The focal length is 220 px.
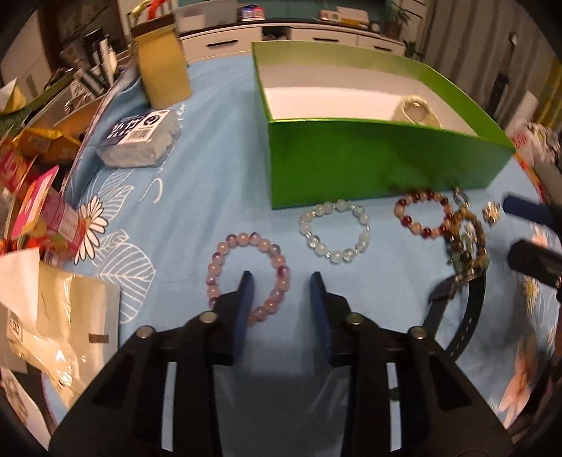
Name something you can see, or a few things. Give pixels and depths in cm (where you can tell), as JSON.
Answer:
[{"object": "red bracelet", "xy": [421, 216]}, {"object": "black strap", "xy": [474, 304]}, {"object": "green box", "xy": [369, 158], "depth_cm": 12.0}, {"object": "brown bracelet", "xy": [467, 239]}, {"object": "blue floral tabletop", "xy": [197, 196], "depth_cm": 15.8}, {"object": "pink bracelet", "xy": [248, 272]}]

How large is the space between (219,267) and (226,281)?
1.0 centimetres

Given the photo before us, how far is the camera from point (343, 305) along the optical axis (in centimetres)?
8.9

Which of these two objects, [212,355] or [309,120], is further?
[309,120]

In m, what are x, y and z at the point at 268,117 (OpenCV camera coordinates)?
(-0.006, -0.050, 0.095)

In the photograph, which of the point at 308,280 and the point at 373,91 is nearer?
the point at 308,280

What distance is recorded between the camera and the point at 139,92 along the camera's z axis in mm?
208

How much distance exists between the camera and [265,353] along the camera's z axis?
10.5 centimetres

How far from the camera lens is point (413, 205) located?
0.16 meters

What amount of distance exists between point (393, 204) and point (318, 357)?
128 mm

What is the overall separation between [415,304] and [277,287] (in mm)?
95

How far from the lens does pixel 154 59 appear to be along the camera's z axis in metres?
0.18

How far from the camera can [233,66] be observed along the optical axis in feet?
1.01

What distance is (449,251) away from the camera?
5.39 inches

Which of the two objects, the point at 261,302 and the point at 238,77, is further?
the point at 238,77

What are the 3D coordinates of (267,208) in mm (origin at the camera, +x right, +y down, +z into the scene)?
(-10, -11, 154)

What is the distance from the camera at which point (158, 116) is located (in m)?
0.17

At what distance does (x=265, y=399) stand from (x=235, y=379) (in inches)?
0.81
